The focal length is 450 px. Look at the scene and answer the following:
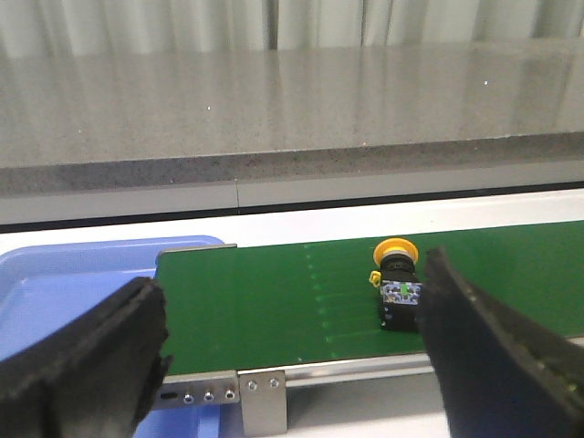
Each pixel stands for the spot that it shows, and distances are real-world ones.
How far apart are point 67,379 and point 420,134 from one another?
0.591m

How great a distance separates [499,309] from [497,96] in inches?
29.07

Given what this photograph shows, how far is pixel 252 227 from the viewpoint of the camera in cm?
60.5

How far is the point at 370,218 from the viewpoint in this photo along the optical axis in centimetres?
61.3

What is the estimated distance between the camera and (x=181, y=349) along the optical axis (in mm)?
340

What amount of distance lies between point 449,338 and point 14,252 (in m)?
0.540

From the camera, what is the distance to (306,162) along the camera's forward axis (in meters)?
0.600

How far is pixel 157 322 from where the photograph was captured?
0.342 ft

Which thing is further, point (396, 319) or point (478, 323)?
point (396, 319)

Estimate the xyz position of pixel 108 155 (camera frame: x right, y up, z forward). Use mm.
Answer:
(-240, 56, 584)

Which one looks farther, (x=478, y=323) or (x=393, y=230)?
(x=393, y=230)

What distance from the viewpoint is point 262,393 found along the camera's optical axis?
329 millimetres

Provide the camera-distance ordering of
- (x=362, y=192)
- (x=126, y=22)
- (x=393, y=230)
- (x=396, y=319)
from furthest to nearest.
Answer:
(x=126, y=22), (x=362, y=192), (x=393, y=230), (x=396, y=319)

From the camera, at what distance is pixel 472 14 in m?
1.111

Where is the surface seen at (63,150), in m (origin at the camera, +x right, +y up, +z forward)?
(-0.306, 0.065, 0.601)

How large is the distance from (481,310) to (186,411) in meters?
0.340

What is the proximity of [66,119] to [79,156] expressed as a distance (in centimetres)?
16.4

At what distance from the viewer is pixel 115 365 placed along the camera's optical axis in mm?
87

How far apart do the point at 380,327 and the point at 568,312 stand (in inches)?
5.91

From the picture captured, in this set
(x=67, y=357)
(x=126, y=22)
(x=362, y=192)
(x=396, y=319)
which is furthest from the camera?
(x=126, y=22)

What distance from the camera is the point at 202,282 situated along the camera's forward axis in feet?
1.332

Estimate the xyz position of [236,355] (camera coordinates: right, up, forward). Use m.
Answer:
(-0.042, -0.116, 0.333)

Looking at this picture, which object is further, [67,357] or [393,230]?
[393,230]
